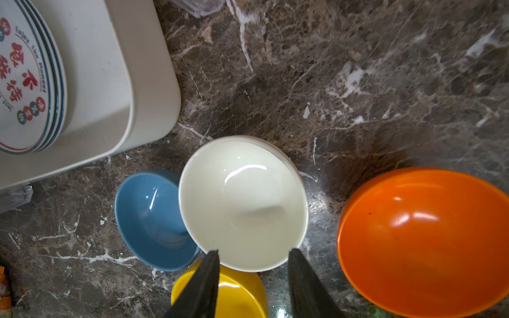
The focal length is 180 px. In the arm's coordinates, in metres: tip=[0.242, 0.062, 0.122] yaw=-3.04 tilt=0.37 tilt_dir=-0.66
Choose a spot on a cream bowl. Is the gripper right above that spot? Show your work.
Cream bowl: at (242, 201)
Spot straight below the gripper: (276, 194)
Error right in the image ≈ -0.034 m
Error up in the image ≈ -0.011 m
Image right, in the arm's axes = (cos(yaw), sin(yaw)) = (cos(-3.04), sin(-3.04)) = (-0.995, -0.101)
Image up, in the arm's axes = (-sin(yaw), cos(yaw)) = (0.101, -0.995)
Move = error right × image right + error up × image up = -0.034 × (-0.995, -0.101) + (-0.011) × (0.101, -0.995) = (0.033, 0.014) m
Target = tip + move = (0.242, 0.062) + (0.033, 0.014) = (0.275, 0.076) m
Length of the move = √(0.033² + 0.014²) = 0.036 m
Lined up (within 0.02 m)? 0.036 ≥ 0.02, so no
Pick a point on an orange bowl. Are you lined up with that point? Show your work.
Orange bowl: at (423, 233)
Spot straight below the gripper: (276, 194)
Error right in the image ≈ 0.127 m
Error up in the image ≈ -0.024 m
Image right, in the arm's axes = (cos(yaw), sin(yaw)) = (cos(-3.04), sin(-3.04)) = (-0.995, -0.101)
Image up, in the arm's axes = (-sin(yaw), cos(yaw)) = (0.101, -0.995)
Move = error right × image right + error up × image up = 0.127 × (-0.995, -0.101) + (-0.024) × (0.101, -0.995) = (-0.129, 0.011) m
Target = tip + move = (0.242, 0.062) + (-0.129, 0.011) = (0.113, 0.073) m
Length of the move = √((-0.129)² + 0.011²) = 0.129 m
Lined up (within 0.02 m)? 0.129 ≥ 0.02, so no
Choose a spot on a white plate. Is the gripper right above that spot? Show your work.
White plate: at (57, 65)
Spot straight below the gripper: (276, 194)
Error right in the image ≈ -0.260 m
Error up in the image ≈ 0.125 m
Image right, in the arm's axes = (cos(yaw), sin(yaw)) = (cos(-3.04), sin(-3.04)) = (-0.995, -0.101)
Image up, in the arm's axes = (-sin(yaw), cos(yaw)) = (0.101, -0.995)
Move = error right × image right + error up × image up = -0.260 × (-0.995, -0.101) + 0.125 × (0.101, -0.995) = (0.271, -0.098) m
Target = tip + move = (0.242, 0.062) + (0.271, -0.098) = (0.513, -0.036) m
Length of the move = √(0.271² + (-0.098)²) = 0.288 m
Lined up (within 0.02 m)? 0.288 ≥ 0.02, so no
